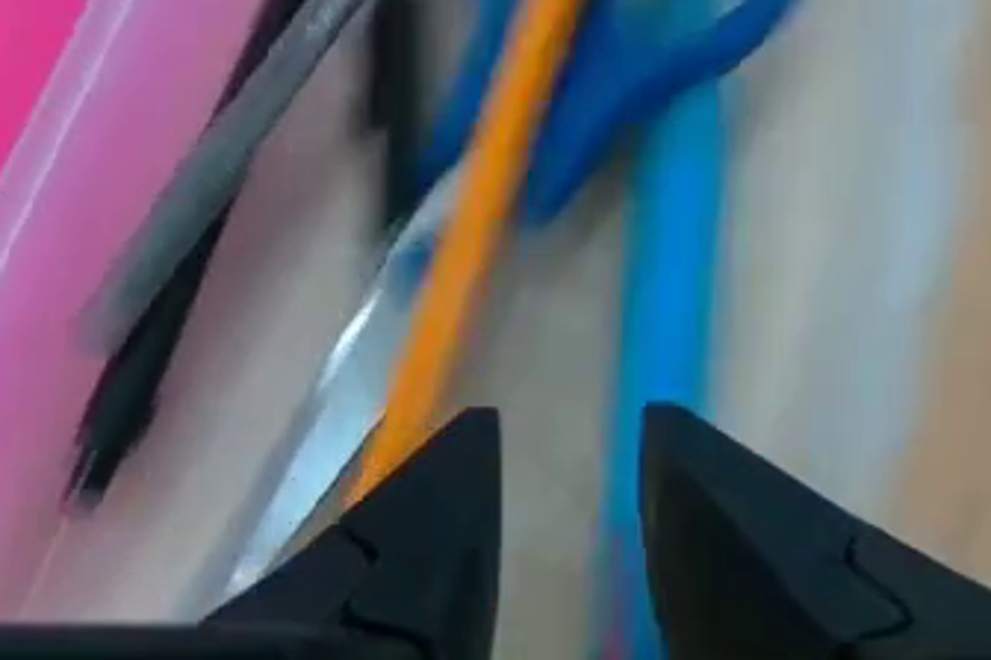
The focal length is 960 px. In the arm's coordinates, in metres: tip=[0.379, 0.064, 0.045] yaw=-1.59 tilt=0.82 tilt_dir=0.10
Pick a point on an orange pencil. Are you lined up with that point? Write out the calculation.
Orange pencil: at (496, 190)
Where the gripper would land, going straight down: (590, 531)
Error right in the picture ≈ -0.011 m
Error up in the picture ≈ 0.047 m
Picture right, in the arm's axes = (cos(yaw), sin(yaw)) = (cos(-1.59), sin(-1.59)) = (-0.019, -1.000)
Picture up, in the arm's axes = (-sin(yaw), cos(yaw)) = (1.000, -0.019)
Move = error right × picture right + error up × picture up = -0.011 × (-0.019, -1.000) + 0.047 × (1.000, -0.019) = (0.047, 0.010) m
Goal = tip + move = (0.379, 0.064) + (0.047, 0.010) = (0.426, 0.074) m
Distance to move = √(0.047² + 0.010²) = 0.048 m
Lined up (within 0.02 m)? 0.048 ≥ 0.02, so no
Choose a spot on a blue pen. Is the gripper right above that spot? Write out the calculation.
Blue pen: at (662, 363)
Where the gripper would land, going straight down: (590, 531)
Error right in the picture ≈ 0.013 m
Error up in the picture ≈ 0.022 m
Picture right, in the arm's axes = (cos(yaw), sin(yaw)) = (cos(-1.59), sin(-1.59)) = (-0.019, -1.000)
Picture up, in the arm's axes = (-sin(yaw), cos(yaw)) = (1.000, -0.019)
Move = error right × picture right + error up × picture up = 0.013 × (-0.019, -1.000) + 0.022 × (1.000, -0.019) = (0.022, -0.013) m
Goal = tip + move = (0.379, 0.064) + (0.022, -0.013) = (0.401, 0.051) m
Distance to move = √(0.022² + (-0.013)²) = 0.026 m
Lined up (within 0.02 m)? 0.026 ≥ 0.02, so no
